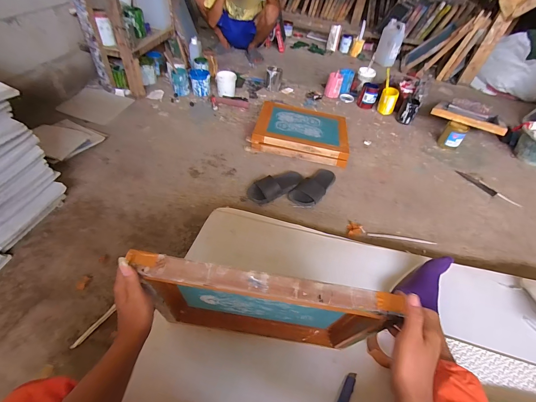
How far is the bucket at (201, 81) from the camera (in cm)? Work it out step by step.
Edge pixels: (200, 69), (200, 97)
Actual size across the line of sight: about 16.2 cm
Apparent size = 97 - 69 = 28 px
Focal length: about 270 px
Depth = focal length * actual size / apparent size = 270 * 16.2 / 28 = 156.2 cm
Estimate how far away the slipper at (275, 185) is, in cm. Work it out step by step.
Edge pixels: (247, 197), (302, 175)
Actual size across the line of sight: about 26.0 cm
Apparent size = sqrt((302 - 247)^2 + (197 - 175)^2) = 59 px
Depth = focal length * actual size / apparent size = 270 * 26.0 / 59 = 119.0 cm
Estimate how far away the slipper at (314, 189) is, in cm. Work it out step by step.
Edge pixels: (296, 204), (330, 171)
Actual size across the line of sight: about 21.1 cm
Apparent size = sqrt((330 - 296)^2 + (204 - 171)^2) = 47 px
Depth = focal length * actual size / apparent size = 270 * 21.1 / 47 = 121.2 cm
